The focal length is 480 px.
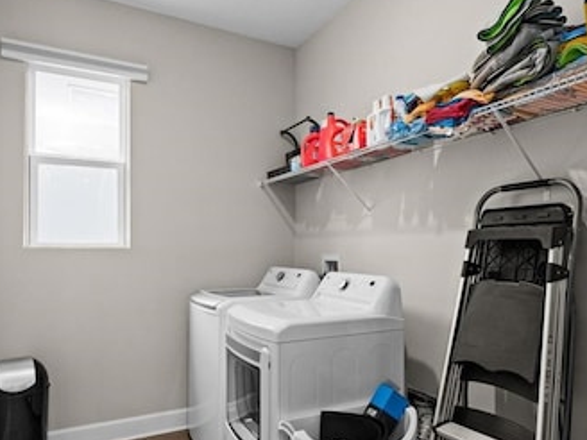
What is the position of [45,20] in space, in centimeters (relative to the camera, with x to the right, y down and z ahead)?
(-141, -114, 300)

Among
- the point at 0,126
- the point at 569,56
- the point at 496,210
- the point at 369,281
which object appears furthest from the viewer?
the point at 0,126

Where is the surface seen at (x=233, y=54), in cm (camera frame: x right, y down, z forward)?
(-40, -114, 349)

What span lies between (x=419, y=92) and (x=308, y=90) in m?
1.50

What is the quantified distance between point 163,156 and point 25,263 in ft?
3.36

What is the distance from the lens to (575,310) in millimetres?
1559

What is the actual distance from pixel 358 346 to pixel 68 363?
188cm

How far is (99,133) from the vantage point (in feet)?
10.4

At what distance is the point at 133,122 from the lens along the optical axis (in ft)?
10.4

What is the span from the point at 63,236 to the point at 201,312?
98 cm

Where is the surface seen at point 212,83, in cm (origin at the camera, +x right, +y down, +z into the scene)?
(-54, -92, 341)

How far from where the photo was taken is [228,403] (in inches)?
91.1

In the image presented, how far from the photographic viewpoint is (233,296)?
2911 millimetres

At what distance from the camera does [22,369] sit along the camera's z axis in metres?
2.60

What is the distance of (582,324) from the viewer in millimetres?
1543

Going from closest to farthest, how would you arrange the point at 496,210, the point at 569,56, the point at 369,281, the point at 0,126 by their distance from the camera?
the point at 569,56
the point at 496,210
the point at 369,281
the point at 0,126

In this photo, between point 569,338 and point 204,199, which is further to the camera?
point 204,199

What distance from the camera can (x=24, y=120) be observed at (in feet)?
9.65

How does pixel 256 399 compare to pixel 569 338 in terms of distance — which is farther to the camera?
pixel 256 399

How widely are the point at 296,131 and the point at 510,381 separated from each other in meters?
2.49

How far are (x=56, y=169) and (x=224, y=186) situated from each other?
1013mm

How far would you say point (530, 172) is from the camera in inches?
70.4

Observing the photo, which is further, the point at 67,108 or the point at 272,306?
the point at 67,108
